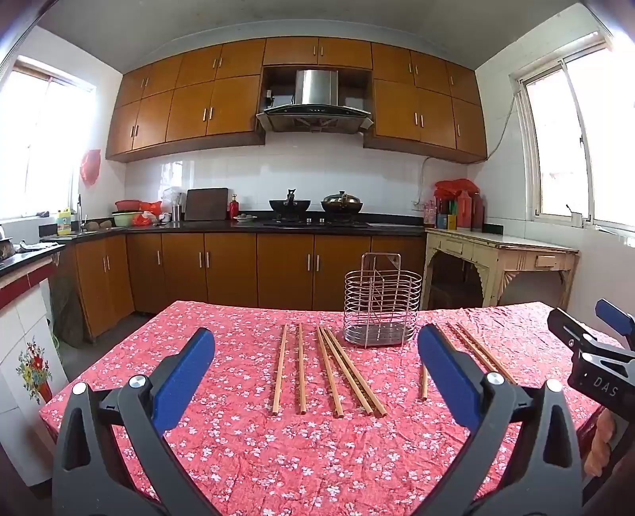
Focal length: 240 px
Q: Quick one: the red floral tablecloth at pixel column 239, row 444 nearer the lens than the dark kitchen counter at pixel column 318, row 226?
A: Yes
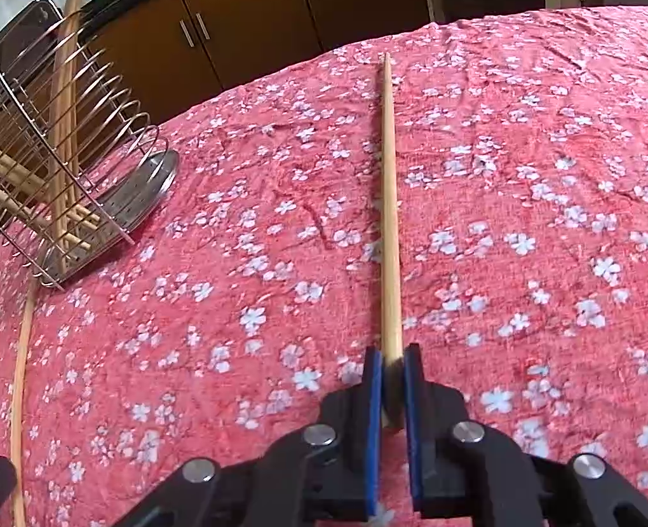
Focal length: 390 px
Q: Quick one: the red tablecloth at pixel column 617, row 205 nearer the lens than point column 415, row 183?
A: Yes
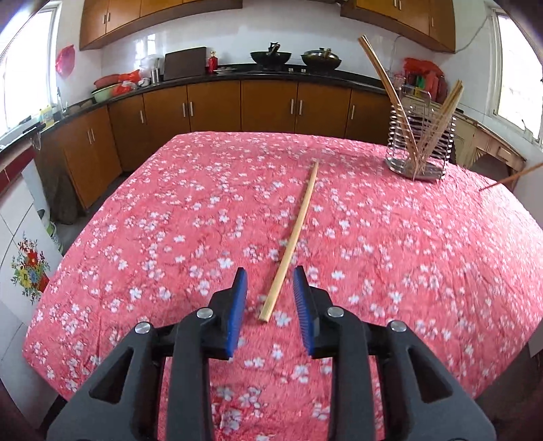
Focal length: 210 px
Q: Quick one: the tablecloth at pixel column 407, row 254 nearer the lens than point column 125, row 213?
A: Yes
